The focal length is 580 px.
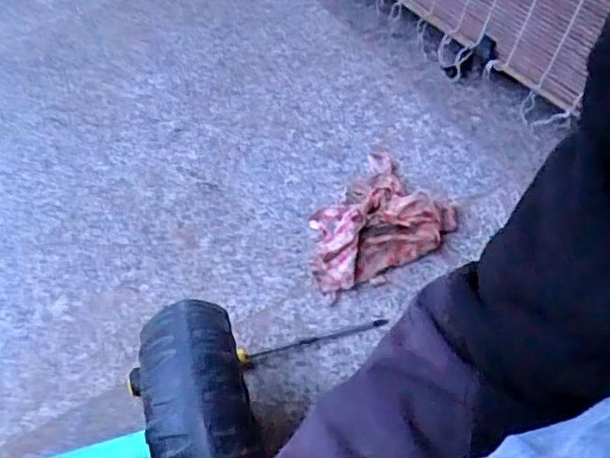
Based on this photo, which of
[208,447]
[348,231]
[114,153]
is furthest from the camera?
[114,153]

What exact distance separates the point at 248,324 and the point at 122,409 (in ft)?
0.462

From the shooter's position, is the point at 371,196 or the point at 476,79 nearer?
the point at 371,196

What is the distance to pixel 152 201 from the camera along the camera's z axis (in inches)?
27.01

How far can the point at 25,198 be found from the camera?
681mm

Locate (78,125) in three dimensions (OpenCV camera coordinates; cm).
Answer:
(-29.1, -13.3, 75.2)

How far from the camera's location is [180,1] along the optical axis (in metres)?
0.874

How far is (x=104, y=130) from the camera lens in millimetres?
747

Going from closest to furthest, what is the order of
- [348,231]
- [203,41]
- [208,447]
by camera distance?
[208,447], [348,231], [203,41]

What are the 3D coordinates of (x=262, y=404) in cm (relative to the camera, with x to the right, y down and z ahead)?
(-4.0, 16.3, 54.5)

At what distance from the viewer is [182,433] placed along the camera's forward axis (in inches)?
13.09

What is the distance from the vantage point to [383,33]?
861 mm

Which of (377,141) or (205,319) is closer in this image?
(205,319)

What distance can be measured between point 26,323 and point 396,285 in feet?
1.248

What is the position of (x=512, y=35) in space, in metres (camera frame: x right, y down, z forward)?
(0.252, -0.234, 0.708)

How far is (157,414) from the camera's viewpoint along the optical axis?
340 mm

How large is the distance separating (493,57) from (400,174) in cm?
19.9

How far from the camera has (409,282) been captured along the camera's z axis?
2.024 feet

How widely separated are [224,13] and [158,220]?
0.392 meters

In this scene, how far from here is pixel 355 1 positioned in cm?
88.7

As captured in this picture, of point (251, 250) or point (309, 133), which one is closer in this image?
point (251, 250)

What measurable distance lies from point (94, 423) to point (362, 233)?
12.44 inches

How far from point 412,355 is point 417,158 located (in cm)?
46.1
